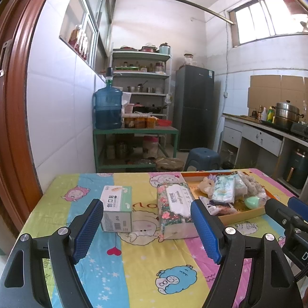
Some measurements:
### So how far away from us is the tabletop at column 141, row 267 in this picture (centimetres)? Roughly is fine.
Roughly 20 centimetres from the viewpoint.

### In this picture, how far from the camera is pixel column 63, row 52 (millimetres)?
It's 444 millimetres away.

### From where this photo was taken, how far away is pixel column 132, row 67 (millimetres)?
About 2106 millimetres.

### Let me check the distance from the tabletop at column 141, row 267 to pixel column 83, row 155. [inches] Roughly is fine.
About 36 inches apart.

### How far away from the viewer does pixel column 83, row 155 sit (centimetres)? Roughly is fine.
Depth: 95 centimetres.

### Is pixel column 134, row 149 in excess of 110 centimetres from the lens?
Yes

